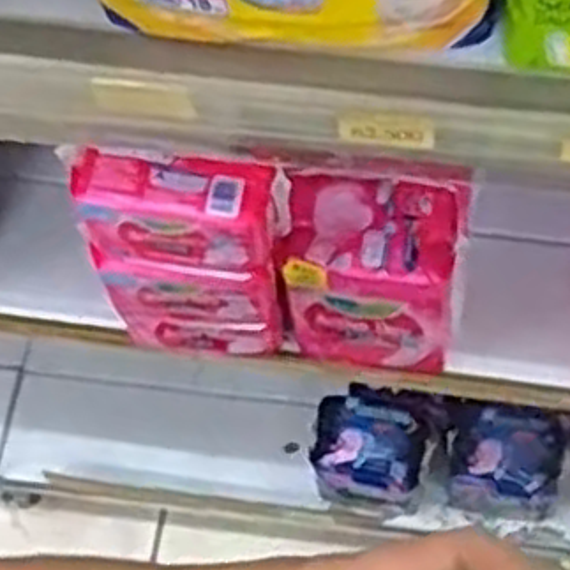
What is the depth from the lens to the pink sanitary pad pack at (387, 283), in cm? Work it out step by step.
Edges: (374, 174), (376, 371)
Actual span parallel to the image plane ≈ 15.2 cm
Span in pixels = sqrt((376 - 374)^2 + (371 - 174)^2) = 197 px
Focal length ≈ 1180 px
Distance = focal length * actual span / span in pixels = 1180 * 15.2 / 197 = 91.0 cm
